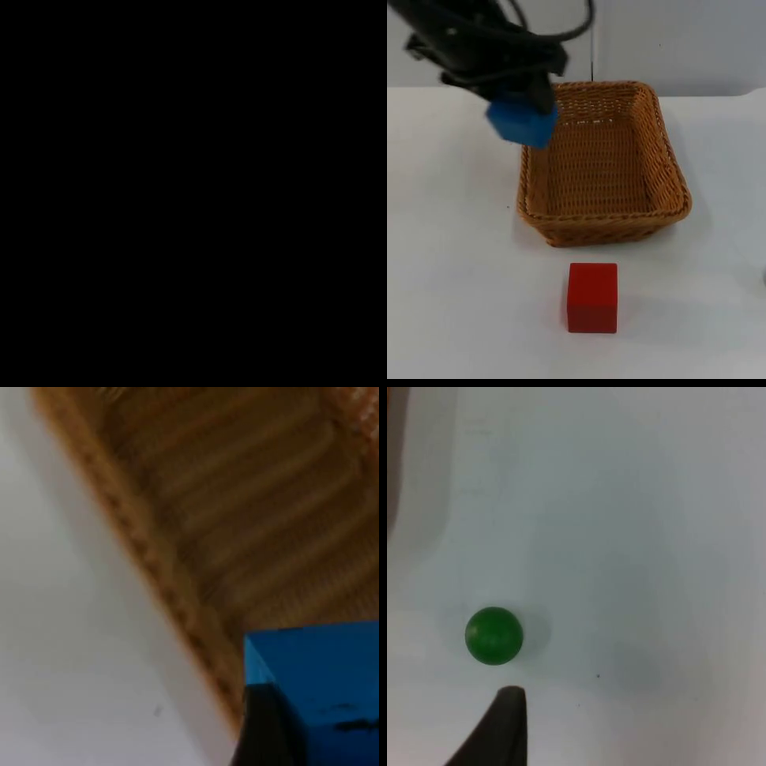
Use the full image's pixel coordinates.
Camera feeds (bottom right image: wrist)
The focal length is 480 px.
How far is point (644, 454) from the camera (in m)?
0.43
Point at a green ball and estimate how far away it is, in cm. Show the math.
Pixel: (493, 636)
Opposite edges: (464, 636), (523, 636)
Size in pixels = 523 − 464 = 59 px
Physical size ≈ 4.3 cm
Depth = focal length × physical size / size in pixels = 480 × 4.3 / 59 = 35.0 cm
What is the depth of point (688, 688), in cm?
36.1
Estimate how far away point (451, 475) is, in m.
0.43
